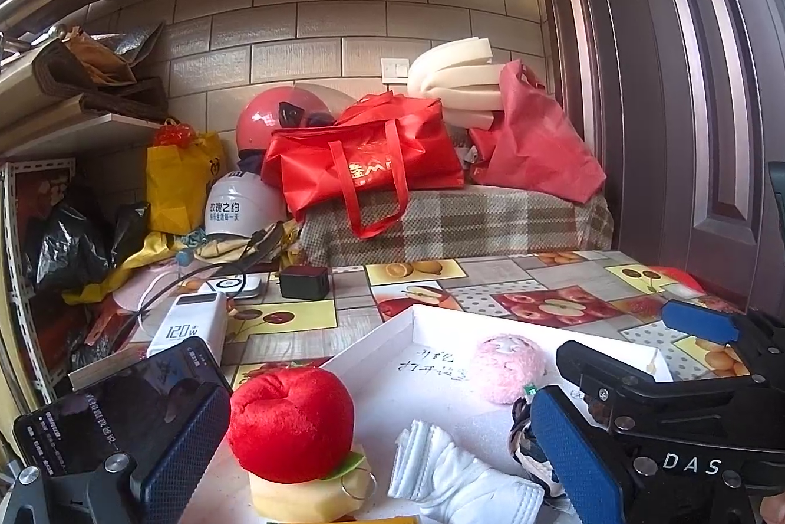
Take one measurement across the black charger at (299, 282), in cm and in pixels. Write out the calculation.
True size ≈ 7.6 cm
Edge pixels: (279, 282), (330, 282)
Size in the image = 330 − 279 = 51 px
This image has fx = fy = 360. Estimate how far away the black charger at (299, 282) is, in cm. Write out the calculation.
Depth = focal length × true size ÷ size in the image = 360 × 7.6 ÷ 51 = 53.6 cm
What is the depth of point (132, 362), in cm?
19.9
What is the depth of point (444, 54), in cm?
71.9
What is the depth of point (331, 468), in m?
0.16
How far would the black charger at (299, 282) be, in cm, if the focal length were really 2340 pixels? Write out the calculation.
Depth = focal length × true size ÷ size in the image = 2340 × 7.6 ÷ 51 = 348.7 cm
